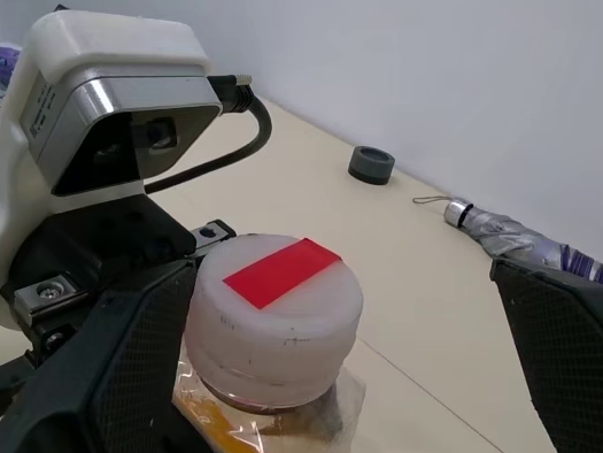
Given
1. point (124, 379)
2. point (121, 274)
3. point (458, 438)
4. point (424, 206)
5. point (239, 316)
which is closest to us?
point (124, 379)

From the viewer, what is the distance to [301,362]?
0.103m

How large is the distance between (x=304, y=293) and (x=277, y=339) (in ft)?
0.052

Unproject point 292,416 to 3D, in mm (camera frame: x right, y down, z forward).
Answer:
(-2, 48, 112)

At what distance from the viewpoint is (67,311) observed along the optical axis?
12.3 cm

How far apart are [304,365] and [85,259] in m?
0.069

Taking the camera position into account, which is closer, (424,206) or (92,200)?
(92,200)

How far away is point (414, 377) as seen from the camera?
0.339 metres

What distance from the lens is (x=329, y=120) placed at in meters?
0.803

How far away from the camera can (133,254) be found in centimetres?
13.1

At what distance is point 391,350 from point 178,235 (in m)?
0.260

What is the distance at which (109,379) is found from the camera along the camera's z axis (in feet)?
0.200

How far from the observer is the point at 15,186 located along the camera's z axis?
12.8 centimetres

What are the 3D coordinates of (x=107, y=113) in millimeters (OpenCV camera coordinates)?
(-43, -25, 99)

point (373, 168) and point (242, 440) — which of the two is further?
point (373, 168)

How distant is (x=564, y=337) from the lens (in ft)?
0.249

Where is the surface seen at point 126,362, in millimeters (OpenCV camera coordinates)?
(-26, 20, 66)

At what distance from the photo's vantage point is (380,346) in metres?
0.360

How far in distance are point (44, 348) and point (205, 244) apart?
5.8 cm

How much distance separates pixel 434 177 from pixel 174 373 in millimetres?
659

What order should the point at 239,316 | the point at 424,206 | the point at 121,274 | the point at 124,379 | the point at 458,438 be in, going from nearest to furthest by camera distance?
the point at 124,379 → the point at 239,316 → the point at 121,274 → the point at 458,438 → the point at 424,206

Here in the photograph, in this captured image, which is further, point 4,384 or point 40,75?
point 4,384

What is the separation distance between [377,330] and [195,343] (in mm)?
283
